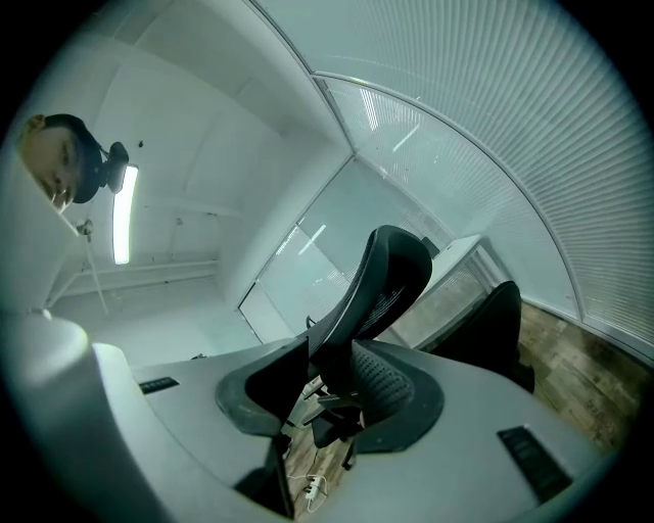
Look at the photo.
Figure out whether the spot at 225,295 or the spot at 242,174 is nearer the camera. spot at 242,174
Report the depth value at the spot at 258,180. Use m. 2.53
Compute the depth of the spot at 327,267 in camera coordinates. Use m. 2.09
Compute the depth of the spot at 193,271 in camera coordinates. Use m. 2.83
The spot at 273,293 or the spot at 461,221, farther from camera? spot at 273,293
